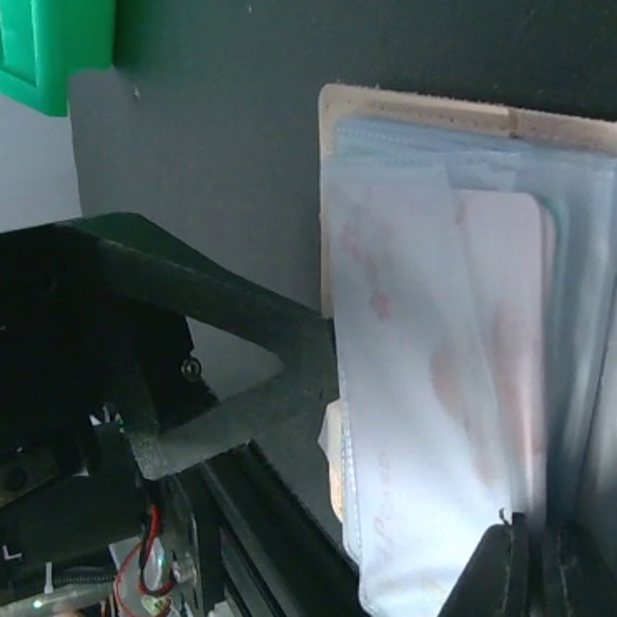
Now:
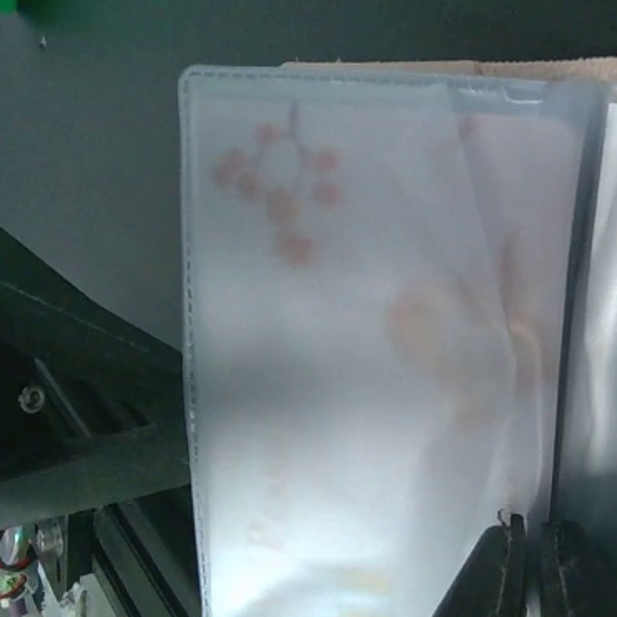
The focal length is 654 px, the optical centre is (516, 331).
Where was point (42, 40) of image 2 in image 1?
[135, 92]
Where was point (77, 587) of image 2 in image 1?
[212, 615]
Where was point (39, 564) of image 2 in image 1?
[180, 588]
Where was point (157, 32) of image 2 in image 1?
[230, 72]
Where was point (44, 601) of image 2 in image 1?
out of view
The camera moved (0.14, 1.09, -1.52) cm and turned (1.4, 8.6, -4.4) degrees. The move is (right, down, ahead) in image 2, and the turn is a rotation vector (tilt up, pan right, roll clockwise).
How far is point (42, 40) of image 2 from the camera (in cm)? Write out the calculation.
In image 1: (135, 92)
Lens distortion: too large to triangulate
Depth ≈ 28.6 cm
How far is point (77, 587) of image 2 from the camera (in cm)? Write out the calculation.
In image 1: (212, 615)
Lens distortion: too large to triangulate
Depth ≈ 27.0 cm
